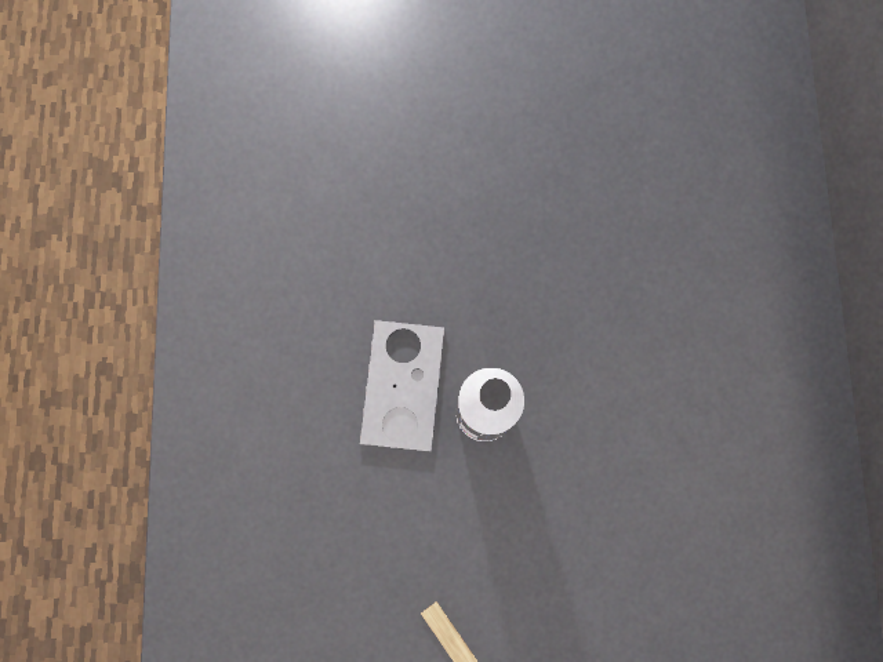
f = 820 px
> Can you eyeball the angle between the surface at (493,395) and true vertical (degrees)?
90
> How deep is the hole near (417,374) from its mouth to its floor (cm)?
0.9
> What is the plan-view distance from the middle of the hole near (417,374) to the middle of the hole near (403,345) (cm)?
3.8
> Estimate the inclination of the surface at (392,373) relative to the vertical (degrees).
90
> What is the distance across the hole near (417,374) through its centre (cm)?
1.5
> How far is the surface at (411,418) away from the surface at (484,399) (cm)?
19.1
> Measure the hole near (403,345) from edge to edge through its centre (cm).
4.1
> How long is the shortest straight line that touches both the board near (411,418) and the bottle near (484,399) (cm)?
2.3
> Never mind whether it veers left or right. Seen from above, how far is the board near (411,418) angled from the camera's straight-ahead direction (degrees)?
4
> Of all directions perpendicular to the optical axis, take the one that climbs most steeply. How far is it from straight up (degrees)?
79
